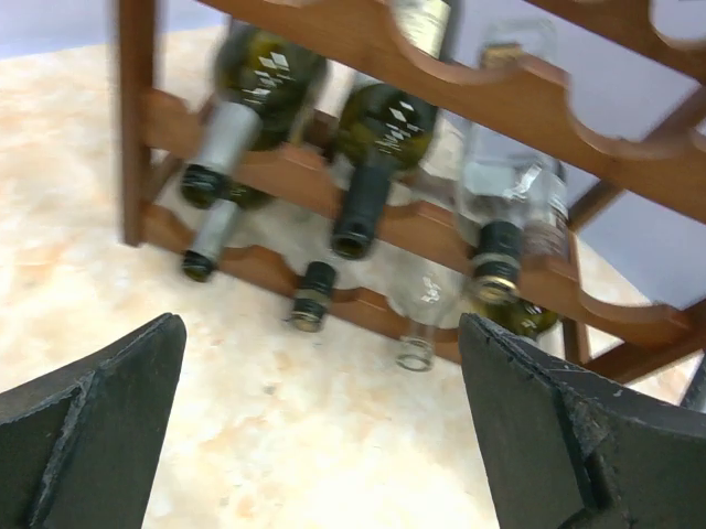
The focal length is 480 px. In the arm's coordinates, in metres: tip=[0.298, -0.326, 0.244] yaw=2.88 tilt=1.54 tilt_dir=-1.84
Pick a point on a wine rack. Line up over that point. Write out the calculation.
Wine rack: pixel (512, 99)
Spot straight below the gripper: (229, 494)
Offset right in the image: about 0.093 m
Offset up in the image: about 0.135 m
Image right, in the arm's axes = (cos(yaw), sin(yaw)) = (cos(2.88), sin(2.88)) = (-0.966, 0.259)
Image up, in the arm's axes = (-sin(yaw), cos(yaw)) = (-0.259, -0.966)
Move = offset right * image right + offset up * image up = 0.093 * (-0.966, 0.259) + 0.135 * (-0.259, -0.966) = (-0.125, -0.106) m
Target = tip + move = (0.298, -0.326) + (-0.125, -0.106) = (0.173, -0.432) m
Length of the move = sqrt((-0.125)^2 + (-0.106)^2) = 0.164 m
Lined up before the move (within 0.02 m)? 0.164 >= 0.02, so no
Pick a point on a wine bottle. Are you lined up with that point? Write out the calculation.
Wine bottle: pixel (509, 171)
Spot straight below the gripper: (229, 494)
Offset right in the image: about 0.153 m
Offset up in the image: about 0.184 m
Image right, in the arm's axes = (cos(yaw), sin(yaw)) = (cos(2.88), sin(2.88)) = (-0.966, 0.259)
Image up, in the arm's axes = (-sin(yaw), cos(yaw)) = (-0.259, -0.966)
Move = offset right * image right + offset up * image up = 0.153 * (-0.966, 0.259) + 0.184 * (-0.259, -0.966) = (-0.195, -0.138) m
Target = tip + move = (0.298, -0.326) + (-0.195, -0.138) = (0.103, -0.464) m
Length of the move = sqrt((-0.195)^2 + (-0.138)^2) = 0.239 m
Lined up (within 0.02 m)? 0.239 >= 0.02, so no
